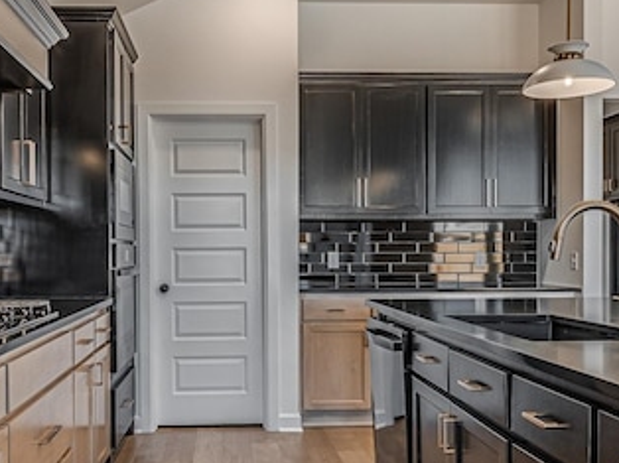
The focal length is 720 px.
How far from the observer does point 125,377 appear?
3865mm

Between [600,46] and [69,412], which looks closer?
[69,412]

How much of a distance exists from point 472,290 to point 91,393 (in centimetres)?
309

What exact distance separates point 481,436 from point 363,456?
2114 millimetres

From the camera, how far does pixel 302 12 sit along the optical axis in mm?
5292

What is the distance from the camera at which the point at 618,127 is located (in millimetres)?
5989

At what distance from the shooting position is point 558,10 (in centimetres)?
526

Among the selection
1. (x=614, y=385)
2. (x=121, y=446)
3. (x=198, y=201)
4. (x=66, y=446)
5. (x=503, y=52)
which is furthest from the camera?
(x=503, y=52)

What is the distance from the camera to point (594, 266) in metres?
4.94

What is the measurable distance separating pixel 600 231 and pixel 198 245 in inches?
101

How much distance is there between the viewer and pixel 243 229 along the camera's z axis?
185 inches

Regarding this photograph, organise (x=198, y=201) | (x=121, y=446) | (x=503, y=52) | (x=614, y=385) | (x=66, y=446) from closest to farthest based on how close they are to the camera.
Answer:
1. (x=614, y=385)
2. (x=66, y=446)
3. (x=121, y=446)
4. (x=198, y=201)
5. (x=503, y=52)

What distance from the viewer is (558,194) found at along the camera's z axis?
16.9ft

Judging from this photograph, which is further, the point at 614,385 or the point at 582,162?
the point at 582,162

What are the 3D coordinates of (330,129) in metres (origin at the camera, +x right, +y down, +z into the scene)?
(0.12, -0.68, 4.89)

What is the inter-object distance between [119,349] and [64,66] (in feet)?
4.94

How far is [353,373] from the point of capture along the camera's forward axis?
4.67 meters

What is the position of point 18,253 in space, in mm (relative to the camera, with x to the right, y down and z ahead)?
(-1450, 107, 3429)

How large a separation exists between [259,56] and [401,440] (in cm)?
267

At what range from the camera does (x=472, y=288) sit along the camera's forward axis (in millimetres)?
5319

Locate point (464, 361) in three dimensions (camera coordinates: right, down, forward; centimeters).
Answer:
(43, 38, 215)

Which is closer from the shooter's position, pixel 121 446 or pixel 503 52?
pixel 121 446

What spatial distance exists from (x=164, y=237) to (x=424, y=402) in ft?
8.20
